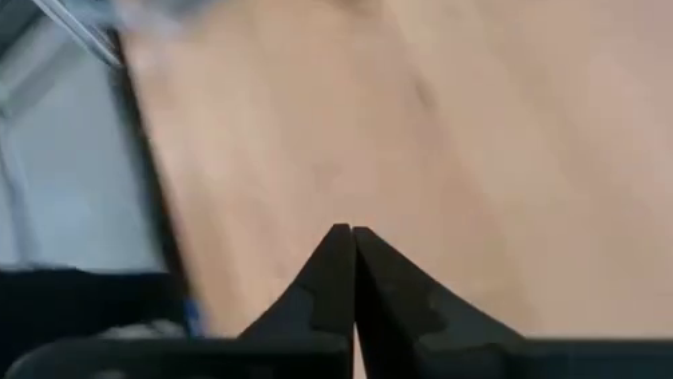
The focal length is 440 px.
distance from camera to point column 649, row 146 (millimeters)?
Approx. 219 millimeters.
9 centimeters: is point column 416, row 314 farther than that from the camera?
No.
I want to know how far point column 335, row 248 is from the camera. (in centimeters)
Approx. 9.2 centimeters.
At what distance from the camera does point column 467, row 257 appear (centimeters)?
Approx. 25.6 centimeters.
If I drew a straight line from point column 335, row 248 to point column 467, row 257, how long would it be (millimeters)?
Approx. 182 millimeters.
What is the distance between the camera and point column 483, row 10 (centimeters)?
Approx. 25.3 centimeters.
